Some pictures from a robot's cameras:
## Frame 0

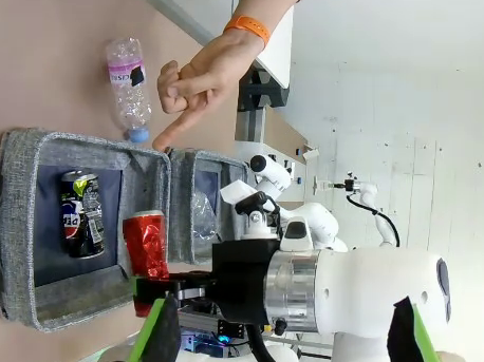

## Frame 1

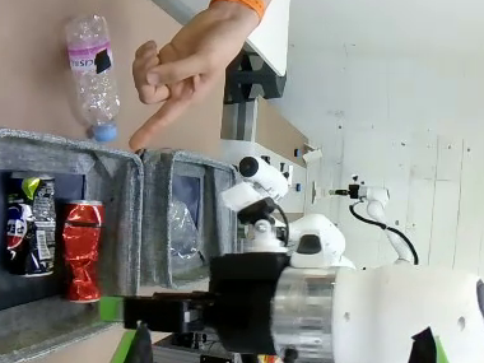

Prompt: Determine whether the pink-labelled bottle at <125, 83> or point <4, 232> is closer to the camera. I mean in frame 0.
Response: point <4, 232>

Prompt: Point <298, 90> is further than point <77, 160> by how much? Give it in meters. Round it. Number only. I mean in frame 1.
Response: 3.2

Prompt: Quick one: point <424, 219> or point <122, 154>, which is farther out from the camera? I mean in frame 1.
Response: point <424, 219>

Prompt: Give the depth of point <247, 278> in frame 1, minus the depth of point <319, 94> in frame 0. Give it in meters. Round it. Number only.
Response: -3.3

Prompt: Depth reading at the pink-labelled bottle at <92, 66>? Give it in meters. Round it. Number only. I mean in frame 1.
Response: 0.5

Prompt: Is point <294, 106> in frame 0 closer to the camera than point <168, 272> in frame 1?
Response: No

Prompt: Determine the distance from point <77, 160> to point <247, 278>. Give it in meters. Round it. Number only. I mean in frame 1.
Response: 0.3

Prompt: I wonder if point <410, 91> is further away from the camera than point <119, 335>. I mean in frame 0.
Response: Yes

